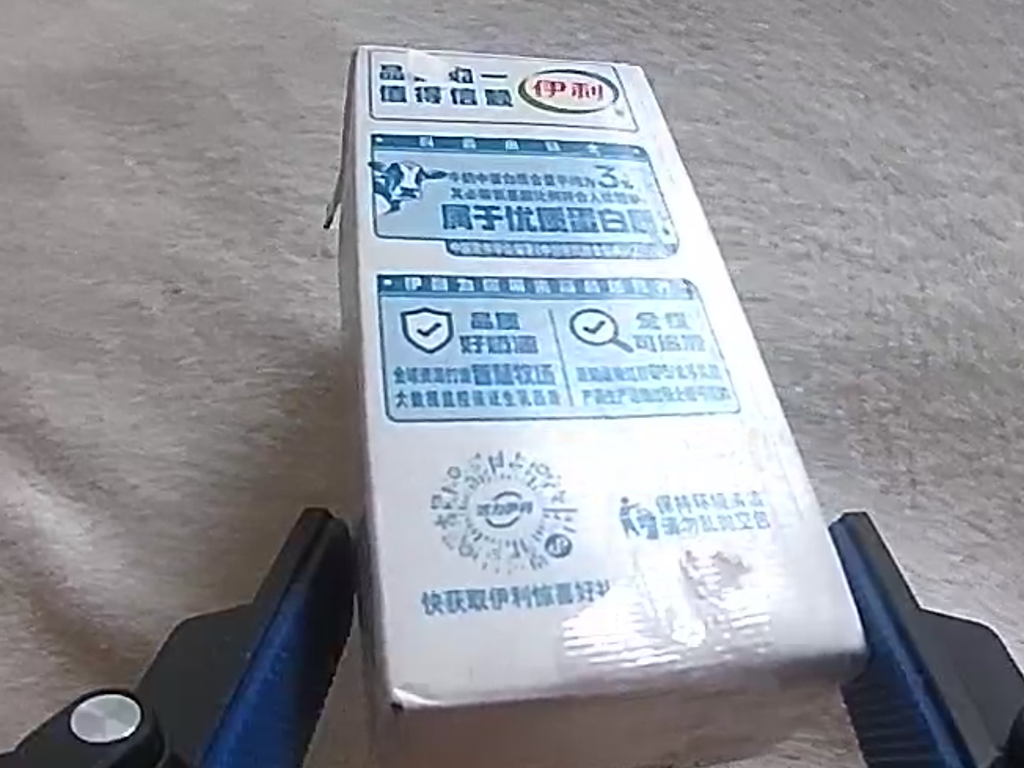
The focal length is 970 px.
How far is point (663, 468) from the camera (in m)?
0.104
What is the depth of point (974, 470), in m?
0.162
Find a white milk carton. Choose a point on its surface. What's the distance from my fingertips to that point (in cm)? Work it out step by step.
Where the fingertips would meet: at (588, 562), depth: about 12.9 cm
White milk carton: at (600, 572), depth: about 9.4 cm
Forward = object depth - fingertip depth = 9.4 - 12.9 = -3.5 cm
Right of the fingertips: about 0.1 cm
Down from the fingertips: about -0.9 cm
Total distance = sqrt(forward^2 + right^2 + down^2) = sqrt((-3.5)^2 + 0.1^2 + (-0.9)^2) = 3.6 cm
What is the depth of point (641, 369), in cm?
11.1
